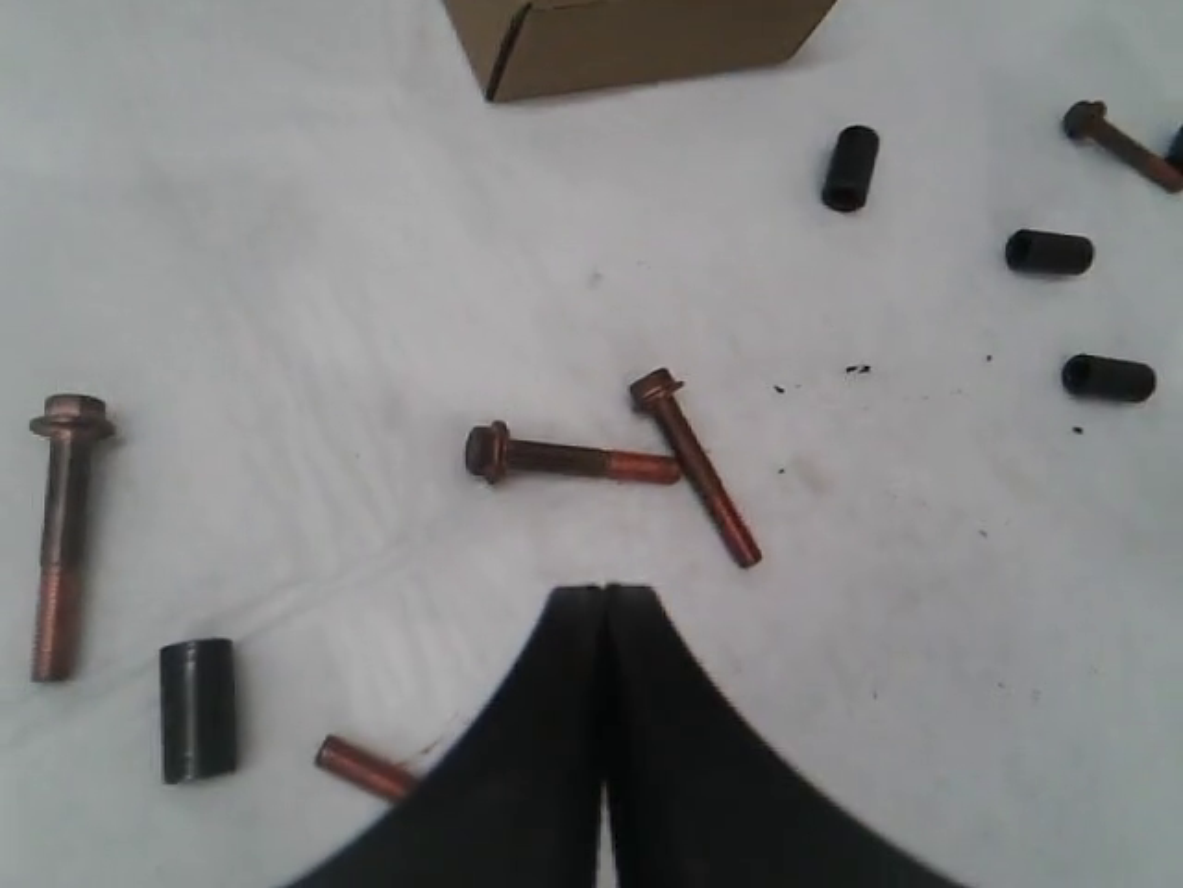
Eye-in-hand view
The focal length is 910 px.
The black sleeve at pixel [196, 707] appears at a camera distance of 22.9 cm.
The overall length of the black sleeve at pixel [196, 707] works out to 3.3 cm.
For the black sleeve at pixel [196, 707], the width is 1.9 cm.
